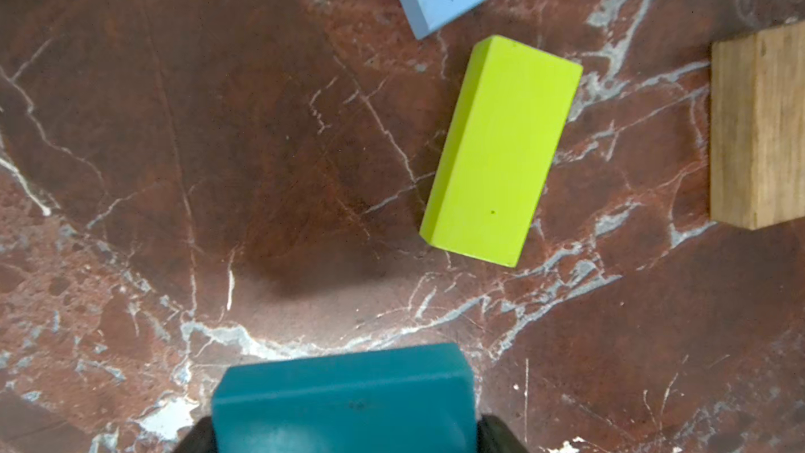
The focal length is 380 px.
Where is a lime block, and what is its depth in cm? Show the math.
Position in the image: (498, 151)
Opposite edges: (447, 134), (549, 169)
Size in the image = sqrt((549 - 447)^2 + (169 - 134)^2) = 108 px
Real size ≈ 3.3 cm
Distance from the camera = focal length * real size / size in the image = 380 * 3.3 / 108 = 11.6 cm
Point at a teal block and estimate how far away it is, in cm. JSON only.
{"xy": [339, 401], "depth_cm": 8.5}
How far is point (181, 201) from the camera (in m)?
0.125
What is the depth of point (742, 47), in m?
0.122
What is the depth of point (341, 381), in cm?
8.7
